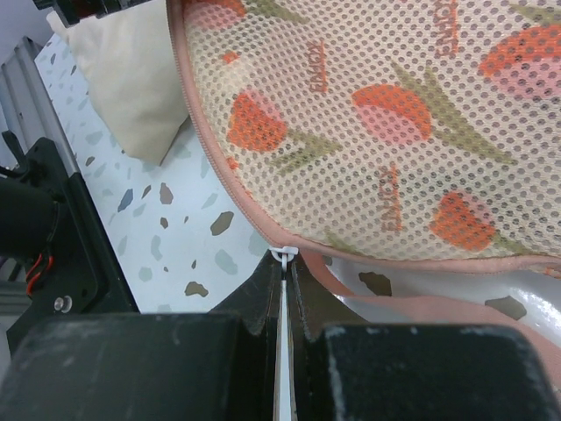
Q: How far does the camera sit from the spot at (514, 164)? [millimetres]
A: Approximately 108 millimetres.
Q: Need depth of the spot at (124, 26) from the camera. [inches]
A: Estimated at 10.8 inches.
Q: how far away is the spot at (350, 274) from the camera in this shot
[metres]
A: 0.185 metres, roughly.
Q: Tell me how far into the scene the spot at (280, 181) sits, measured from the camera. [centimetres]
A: 12.5 centimetres from the camera.
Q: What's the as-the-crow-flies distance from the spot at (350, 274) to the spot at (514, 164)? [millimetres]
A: It's about 98 millimetres.
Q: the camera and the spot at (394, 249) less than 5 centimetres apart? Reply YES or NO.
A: NO
